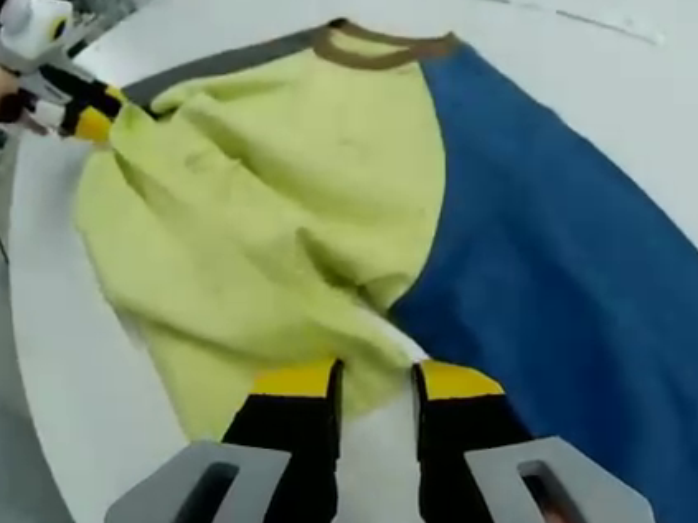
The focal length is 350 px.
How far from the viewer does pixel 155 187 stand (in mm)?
210

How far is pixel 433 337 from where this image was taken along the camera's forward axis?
0.128 m

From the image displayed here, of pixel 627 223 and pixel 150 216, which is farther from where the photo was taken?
pixel 150 216

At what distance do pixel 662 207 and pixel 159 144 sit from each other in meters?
0.330

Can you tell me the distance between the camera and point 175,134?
23.0cm

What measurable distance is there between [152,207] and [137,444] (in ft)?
0.490

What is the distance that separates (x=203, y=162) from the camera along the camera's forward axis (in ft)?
0.700

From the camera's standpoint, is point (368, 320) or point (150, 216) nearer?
point (368, 320)

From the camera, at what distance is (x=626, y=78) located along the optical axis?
6.68 inches

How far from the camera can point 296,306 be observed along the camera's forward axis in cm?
14.3

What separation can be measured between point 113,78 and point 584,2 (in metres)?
0.753

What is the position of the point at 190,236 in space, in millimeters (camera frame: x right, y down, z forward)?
(-89, -11, 182)

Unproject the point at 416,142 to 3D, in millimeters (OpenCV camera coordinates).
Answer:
(36, -64, 179)

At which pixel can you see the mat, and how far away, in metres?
(598,274), 0.118 metres

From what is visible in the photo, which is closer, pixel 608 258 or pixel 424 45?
pixel 608 258

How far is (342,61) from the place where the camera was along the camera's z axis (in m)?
0.248

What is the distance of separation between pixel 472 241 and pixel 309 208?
0.082m

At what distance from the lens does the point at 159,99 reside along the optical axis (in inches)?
10.74
